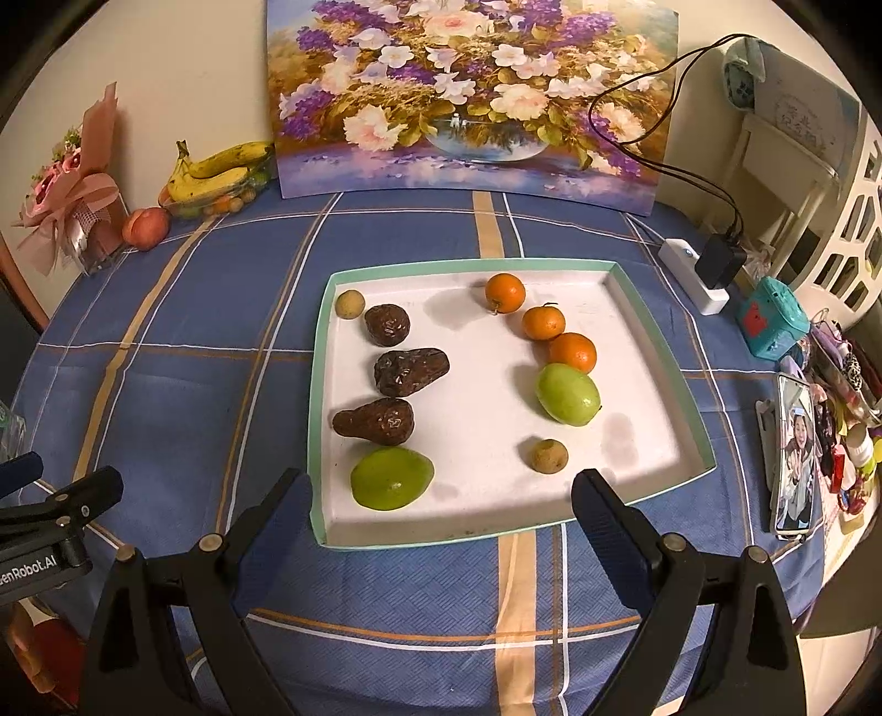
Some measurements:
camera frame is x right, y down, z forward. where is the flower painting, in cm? (-6.9, -37.9, 32.7)
